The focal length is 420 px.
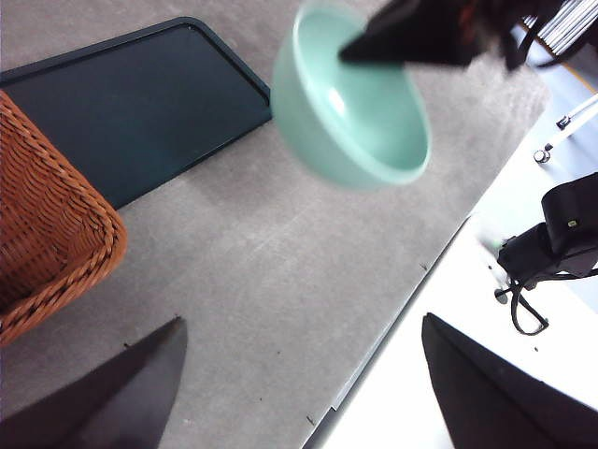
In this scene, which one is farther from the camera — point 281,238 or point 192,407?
point 281,238

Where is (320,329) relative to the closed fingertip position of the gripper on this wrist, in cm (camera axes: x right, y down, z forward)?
(1.2, 6.8, 27.1)

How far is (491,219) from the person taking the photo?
576 millimetres

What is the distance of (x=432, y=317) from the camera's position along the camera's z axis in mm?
119

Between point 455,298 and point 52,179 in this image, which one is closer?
point 52,179

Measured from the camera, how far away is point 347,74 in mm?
350

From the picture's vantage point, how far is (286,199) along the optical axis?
450mm

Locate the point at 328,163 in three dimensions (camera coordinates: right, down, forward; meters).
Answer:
(0.015, -0.043, 0.291)

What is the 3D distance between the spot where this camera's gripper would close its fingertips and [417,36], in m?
0.253

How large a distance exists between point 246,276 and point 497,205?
39.2 cm

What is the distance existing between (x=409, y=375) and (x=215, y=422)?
0.624ft

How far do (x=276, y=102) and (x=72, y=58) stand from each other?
0.824 feet

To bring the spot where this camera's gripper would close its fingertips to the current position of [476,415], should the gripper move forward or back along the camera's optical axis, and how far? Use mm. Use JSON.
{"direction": "back", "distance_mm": 33}

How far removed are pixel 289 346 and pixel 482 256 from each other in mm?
291

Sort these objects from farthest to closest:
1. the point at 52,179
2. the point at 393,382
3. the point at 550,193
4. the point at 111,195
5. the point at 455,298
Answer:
the point at 455,298, the point at 550,193, the point at 393,382, the point at 111,195, the point at 52,179

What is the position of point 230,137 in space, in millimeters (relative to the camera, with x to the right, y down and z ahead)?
(-81, -94, 453)

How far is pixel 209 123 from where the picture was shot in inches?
17.73

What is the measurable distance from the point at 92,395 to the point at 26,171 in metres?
0.291

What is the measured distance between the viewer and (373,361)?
0.402 meters

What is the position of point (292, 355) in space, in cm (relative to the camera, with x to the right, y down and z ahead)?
(-1.2, 11.5, 37.2)

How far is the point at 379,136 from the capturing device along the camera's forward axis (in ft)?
1.192

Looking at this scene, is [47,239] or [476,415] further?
[47,239]

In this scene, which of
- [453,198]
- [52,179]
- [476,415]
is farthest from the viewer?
[453,198]

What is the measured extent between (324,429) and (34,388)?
218 mm

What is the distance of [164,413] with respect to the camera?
107 millimetres

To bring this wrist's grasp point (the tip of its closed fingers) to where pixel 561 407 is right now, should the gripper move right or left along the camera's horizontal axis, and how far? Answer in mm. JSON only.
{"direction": "right", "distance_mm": 44}

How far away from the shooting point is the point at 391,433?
0.375m
